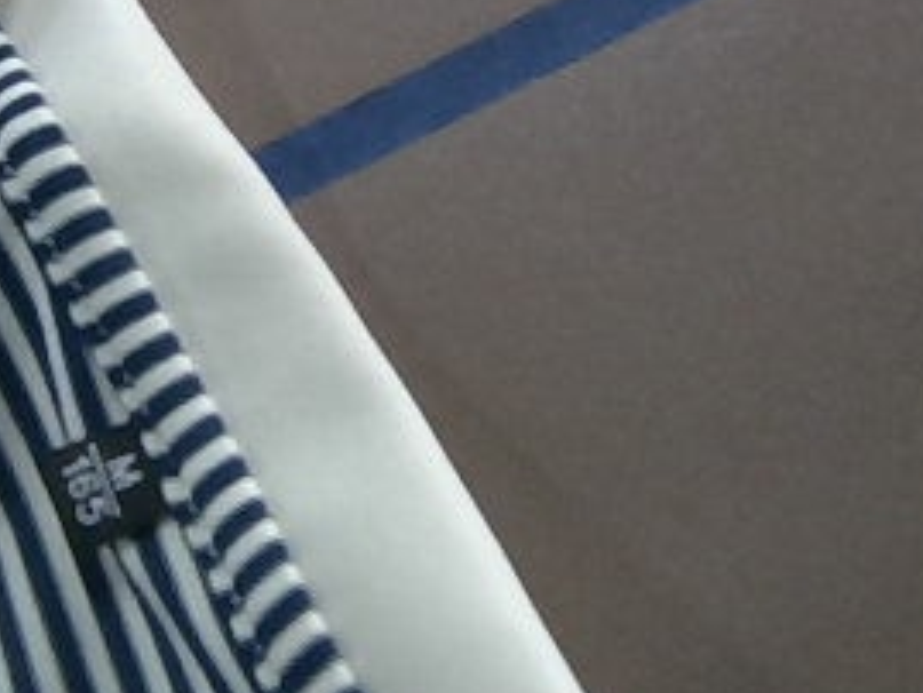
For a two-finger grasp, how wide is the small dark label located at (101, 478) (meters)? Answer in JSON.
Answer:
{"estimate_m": 0.013}
